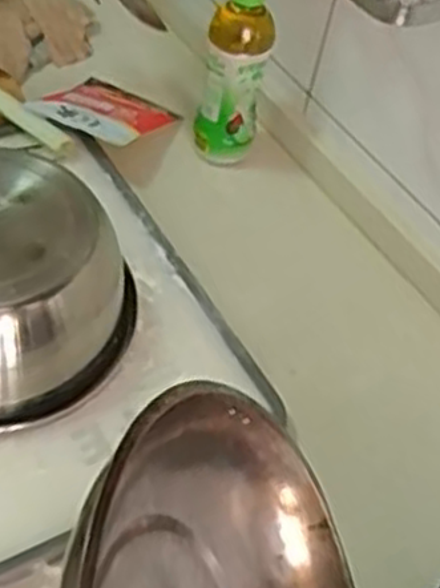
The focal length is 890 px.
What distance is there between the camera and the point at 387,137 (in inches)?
34.54

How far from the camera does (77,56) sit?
1.04 m

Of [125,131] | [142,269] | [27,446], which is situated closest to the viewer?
[27,446]

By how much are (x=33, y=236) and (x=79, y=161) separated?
0.776 feet

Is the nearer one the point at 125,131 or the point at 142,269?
the point at 142,269

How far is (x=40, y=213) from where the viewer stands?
0.70 metres

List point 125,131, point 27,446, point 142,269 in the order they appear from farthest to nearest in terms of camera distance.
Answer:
point 125,131 → point 142,269 → point 27,446

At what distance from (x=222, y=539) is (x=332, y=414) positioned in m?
0.52

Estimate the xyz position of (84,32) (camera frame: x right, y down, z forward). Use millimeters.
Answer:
(-162, -312, 1034)

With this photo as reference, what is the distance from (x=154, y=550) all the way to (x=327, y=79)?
62.3 centimetres

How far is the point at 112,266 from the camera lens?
28.56 inches

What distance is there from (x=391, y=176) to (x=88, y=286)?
1.153 feet

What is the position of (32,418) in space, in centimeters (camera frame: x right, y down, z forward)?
(-14.8, 9.7, 70.2)

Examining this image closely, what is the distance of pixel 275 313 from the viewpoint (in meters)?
0.98

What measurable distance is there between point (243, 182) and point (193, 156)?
0.06m

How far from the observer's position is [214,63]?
0.86 meters

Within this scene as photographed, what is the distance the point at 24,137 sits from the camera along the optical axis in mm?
911

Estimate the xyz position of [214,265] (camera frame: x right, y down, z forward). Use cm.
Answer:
(-0.6, -3.2, 99.3)

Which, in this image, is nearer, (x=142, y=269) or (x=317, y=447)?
(x=142, y=269)

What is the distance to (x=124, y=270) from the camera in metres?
0.74

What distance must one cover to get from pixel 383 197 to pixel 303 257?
4.59 inches

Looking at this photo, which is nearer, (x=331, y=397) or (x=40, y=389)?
(x=40, y=389)

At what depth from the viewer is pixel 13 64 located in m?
1.00
